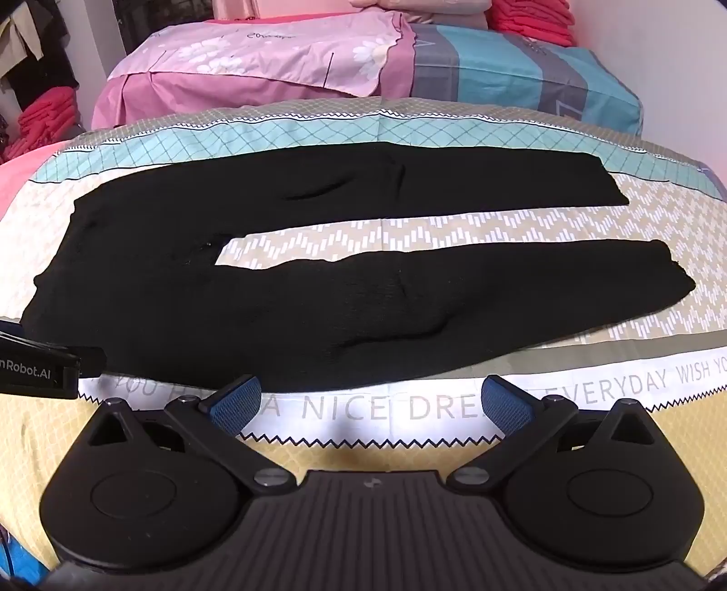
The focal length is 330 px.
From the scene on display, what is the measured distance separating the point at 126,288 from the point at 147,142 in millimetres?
286

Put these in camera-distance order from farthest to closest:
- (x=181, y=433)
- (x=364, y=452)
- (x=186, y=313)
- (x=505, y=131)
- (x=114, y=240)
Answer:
(x=505, y=131) → (x=114, y=240) → (x=186, y=313) → (x=364, y=452) → (x=181, y=433)

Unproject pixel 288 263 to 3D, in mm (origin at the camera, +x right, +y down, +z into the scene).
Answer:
(-72, -26, 294)

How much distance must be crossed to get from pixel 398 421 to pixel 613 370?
0.613ft

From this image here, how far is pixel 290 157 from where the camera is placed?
0.391 meters

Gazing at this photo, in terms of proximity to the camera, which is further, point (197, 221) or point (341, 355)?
point (197, 221)

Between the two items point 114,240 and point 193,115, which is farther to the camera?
point 193,115

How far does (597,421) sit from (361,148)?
15.40 inches

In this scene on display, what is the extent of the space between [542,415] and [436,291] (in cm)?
18.3

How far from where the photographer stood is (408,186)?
1.189 feet

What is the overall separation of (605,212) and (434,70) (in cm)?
65.4

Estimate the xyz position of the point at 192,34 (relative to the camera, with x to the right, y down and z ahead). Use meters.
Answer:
(-0.630, -0.922, 0.820)

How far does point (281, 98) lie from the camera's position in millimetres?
810

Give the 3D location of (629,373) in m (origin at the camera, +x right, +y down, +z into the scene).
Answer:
(0.224, 0.069, 0.224)

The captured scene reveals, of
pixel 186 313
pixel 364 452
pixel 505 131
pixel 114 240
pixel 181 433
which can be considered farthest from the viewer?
pixel 505 131

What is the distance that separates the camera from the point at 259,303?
271mm

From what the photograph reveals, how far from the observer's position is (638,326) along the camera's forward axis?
0.250 meters

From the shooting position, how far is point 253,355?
24.9 cm

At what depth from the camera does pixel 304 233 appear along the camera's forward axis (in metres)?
0.340

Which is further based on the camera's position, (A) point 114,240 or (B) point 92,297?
(A) point 114,240

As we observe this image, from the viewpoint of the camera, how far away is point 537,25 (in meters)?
0.898

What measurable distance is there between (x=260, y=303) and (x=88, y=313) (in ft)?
0.683

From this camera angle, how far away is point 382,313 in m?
0.249
